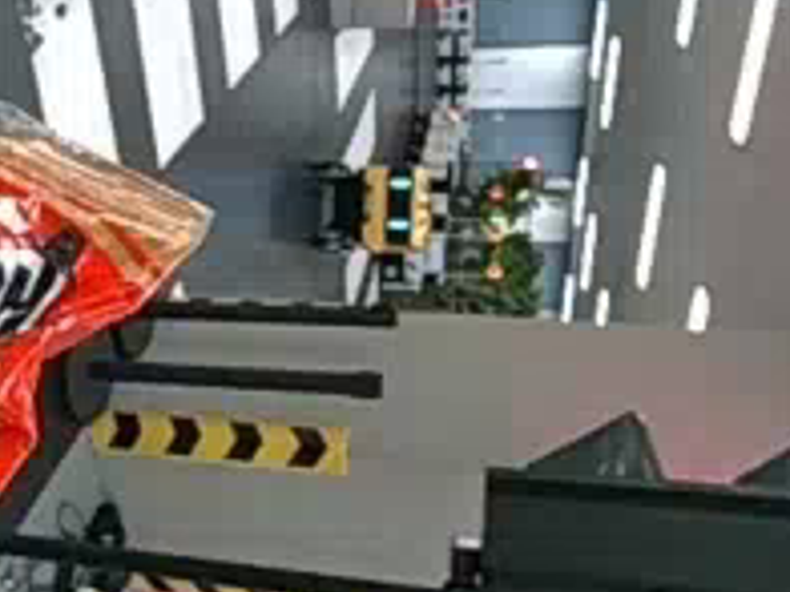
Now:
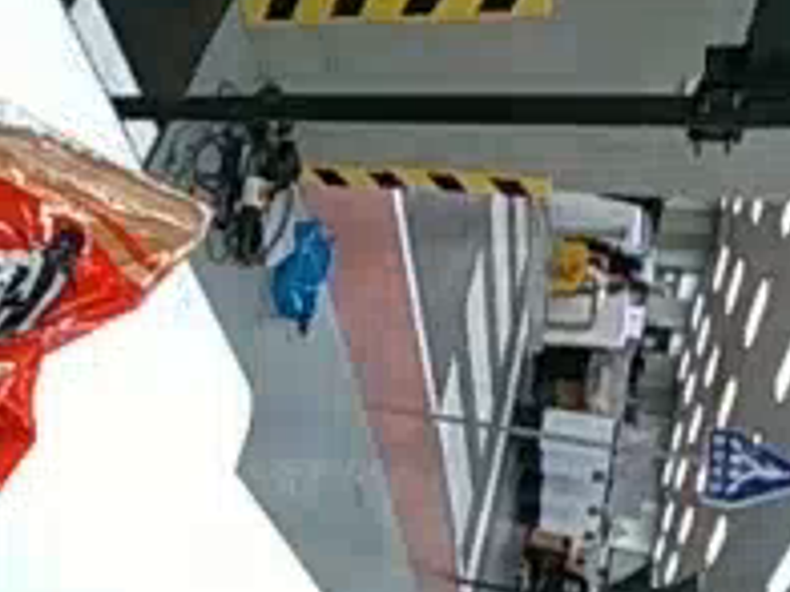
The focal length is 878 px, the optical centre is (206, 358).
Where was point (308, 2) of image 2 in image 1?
[147, 437]
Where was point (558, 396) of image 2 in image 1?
out of view
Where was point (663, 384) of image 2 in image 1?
out of view
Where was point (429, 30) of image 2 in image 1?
[248, 474]
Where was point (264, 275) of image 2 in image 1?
out of view
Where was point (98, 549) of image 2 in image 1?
out of view
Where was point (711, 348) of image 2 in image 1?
out of view
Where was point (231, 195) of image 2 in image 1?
out of view
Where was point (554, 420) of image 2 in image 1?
out of view
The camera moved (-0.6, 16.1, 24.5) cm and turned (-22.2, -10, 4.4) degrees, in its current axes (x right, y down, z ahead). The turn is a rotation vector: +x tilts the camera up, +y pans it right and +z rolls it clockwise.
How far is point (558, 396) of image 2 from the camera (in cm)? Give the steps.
Same point in image 1: out of view, so can't triangulate
Estimated depth ≈ 1049.3 cm
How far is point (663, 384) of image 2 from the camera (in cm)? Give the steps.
Same point in image 1: out of view, so can't triangulate
Estimated depth ≈ 1313.5 cm
